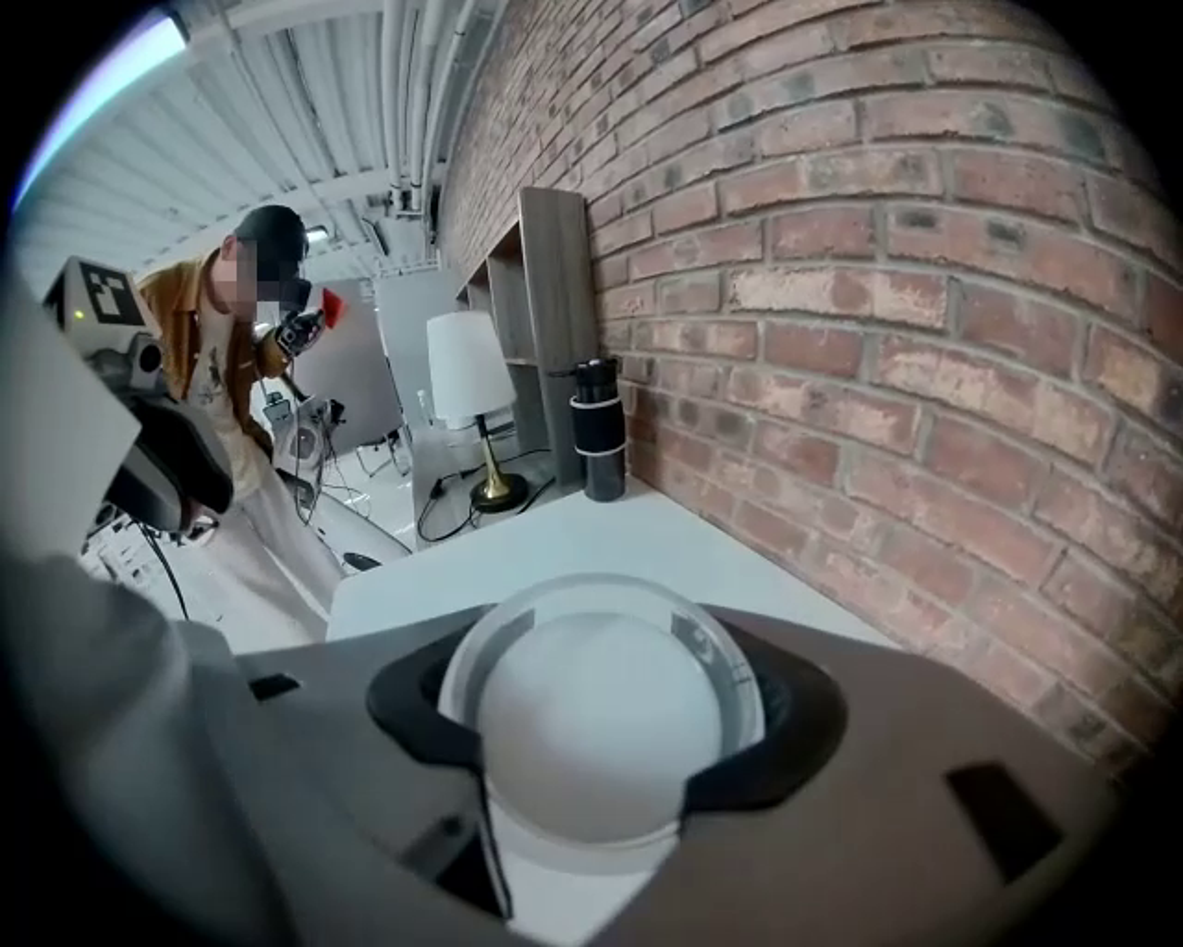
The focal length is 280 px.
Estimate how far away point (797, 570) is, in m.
0.319
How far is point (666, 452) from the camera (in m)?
0.490
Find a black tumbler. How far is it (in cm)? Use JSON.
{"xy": [597, 405], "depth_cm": 43.4}
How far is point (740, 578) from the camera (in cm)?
34.1
